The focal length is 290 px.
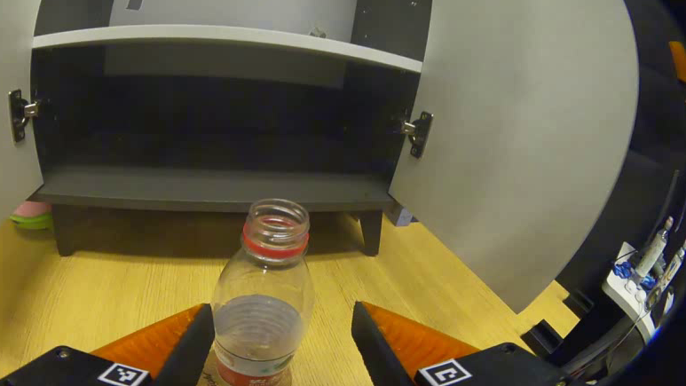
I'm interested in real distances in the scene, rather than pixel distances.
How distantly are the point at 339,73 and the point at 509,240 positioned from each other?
1.563ft

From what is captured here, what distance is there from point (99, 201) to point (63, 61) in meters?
0.24

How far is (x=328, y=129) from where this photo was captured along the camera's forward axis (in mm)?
600

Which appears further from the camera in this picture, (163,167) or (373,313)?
(163,167)

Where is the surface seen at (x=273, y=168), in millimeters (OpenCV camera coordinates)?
(-98, -40, 395)

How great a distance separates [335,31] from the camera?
20.20 inches

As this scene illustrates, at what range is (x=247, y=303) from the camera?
0.433 feet

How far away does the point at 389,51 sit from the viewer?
40.9 centimetres

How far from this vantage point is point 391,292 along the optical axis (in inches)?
15.26

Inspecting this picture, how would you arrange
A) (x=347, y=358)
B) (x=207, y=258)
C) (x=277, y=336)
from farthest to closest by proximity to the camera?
1. (x=207, y=258)
2. (x=347, y=358)
3. (x=277, y=336)

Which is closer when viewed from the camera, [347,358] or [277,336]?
[277,336]

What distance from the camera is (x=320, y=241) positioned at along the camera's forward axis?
1.497 ft

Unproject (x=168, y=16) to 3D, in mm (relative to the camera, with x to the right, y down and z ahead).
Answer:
(-313, -382, 361)

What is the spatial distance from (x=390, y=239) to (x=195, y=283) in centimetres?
33.6

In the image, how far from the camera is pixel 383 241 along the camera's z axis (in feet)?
1.64

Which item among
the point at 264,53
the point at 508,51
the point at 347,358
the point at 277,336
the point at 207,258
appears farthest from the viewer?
the point at 264,53

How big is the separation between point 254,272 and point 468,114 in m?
0.26

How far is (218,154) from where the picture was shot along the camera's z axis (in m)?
0.40

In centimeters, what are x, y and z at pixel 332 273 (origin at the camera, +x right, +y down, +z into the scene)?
(-1.2, 13.3, 39.7)

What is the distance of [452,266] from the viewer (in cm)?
47.0

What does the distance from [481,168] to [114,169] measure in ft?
1.43

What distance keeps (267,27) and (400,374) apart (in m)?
0.60

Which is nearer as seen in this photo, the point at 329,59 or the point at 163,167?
the point at 163,167
